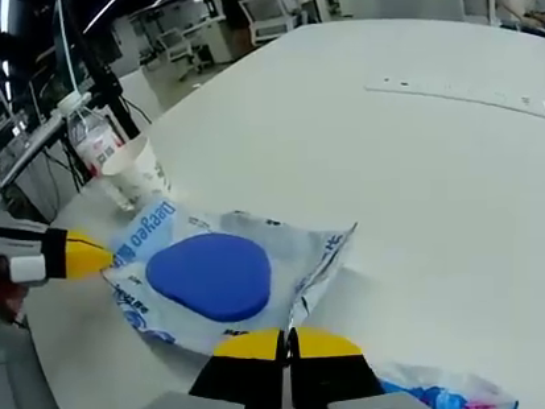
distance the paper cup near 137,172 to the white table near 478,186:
33.5 cm
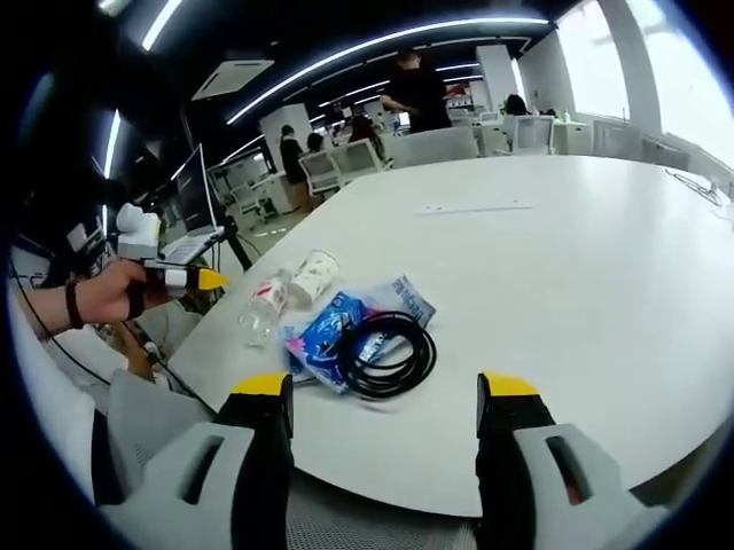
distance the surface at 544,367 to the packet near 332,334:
26.5 cm
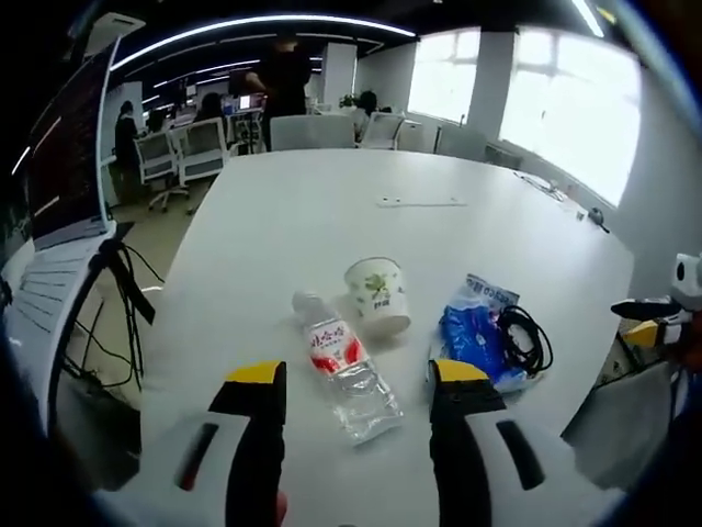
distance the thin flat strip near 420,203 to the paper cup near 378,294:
40.8 cm
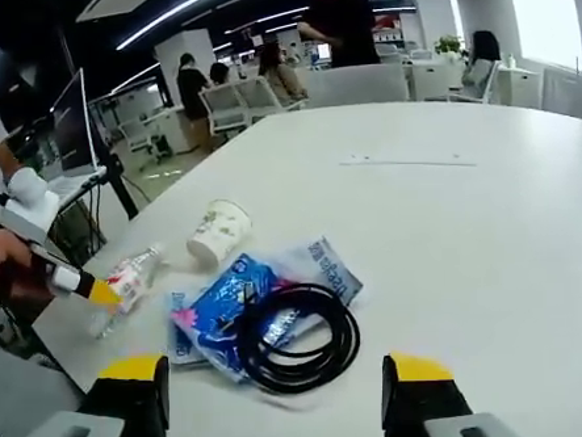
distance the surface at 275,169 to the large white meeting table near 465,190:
40.5 cm
